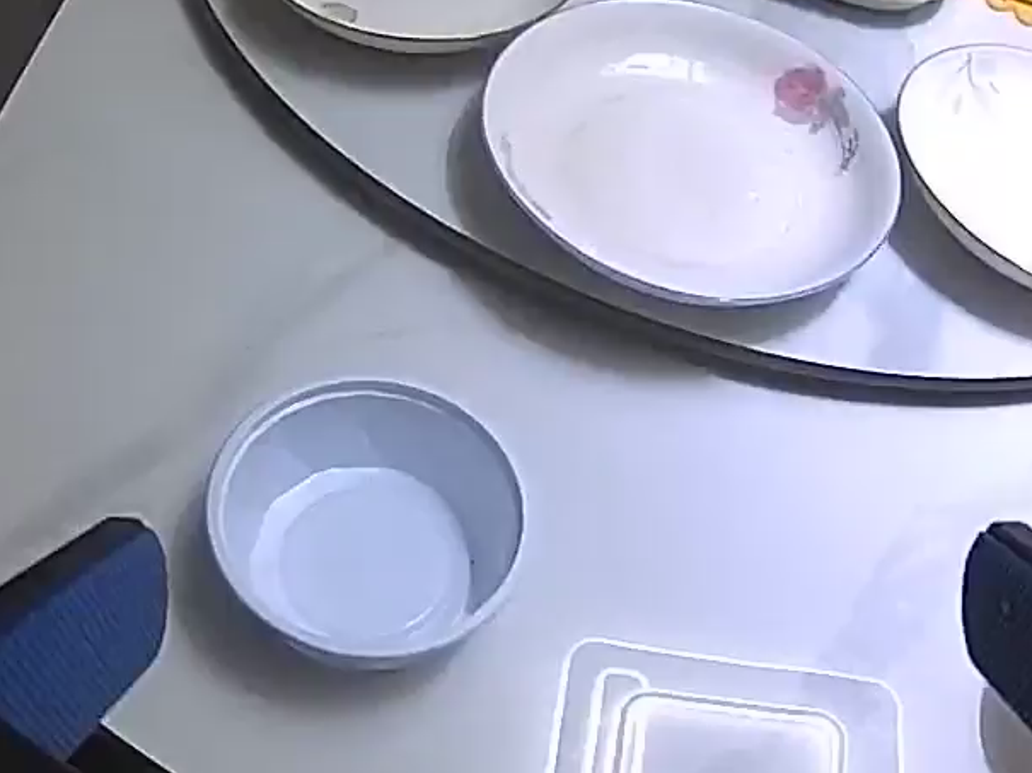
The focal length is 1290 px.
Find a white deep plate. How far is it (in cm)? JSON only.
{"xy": [698, 156], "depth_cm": 63.5}
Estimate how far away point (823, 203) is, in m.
0.62
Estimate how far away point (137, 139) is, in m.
0.63
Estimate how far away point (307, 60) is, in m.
0.66
